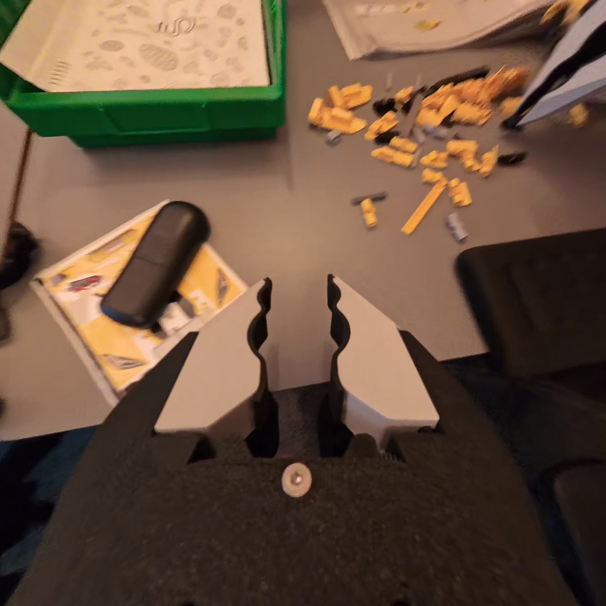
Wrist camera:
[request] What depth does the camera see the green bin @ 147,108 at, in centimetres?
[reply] It's 19.6 cm away.
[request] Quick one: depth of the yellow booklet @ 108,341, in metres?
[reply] About 0.186 m from the camera.
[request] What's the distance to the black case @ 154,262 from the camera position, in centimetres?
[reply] Its depth is about 18.7 cm.
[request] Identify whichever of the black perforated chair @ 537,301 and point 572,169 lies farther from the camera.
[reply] Point 572,169 sits farther back.
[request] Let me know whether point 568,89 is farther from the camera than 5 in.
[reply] yes
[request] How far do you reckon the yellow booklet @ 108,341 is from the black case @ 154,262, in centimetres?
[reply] 6.6 cm or so.
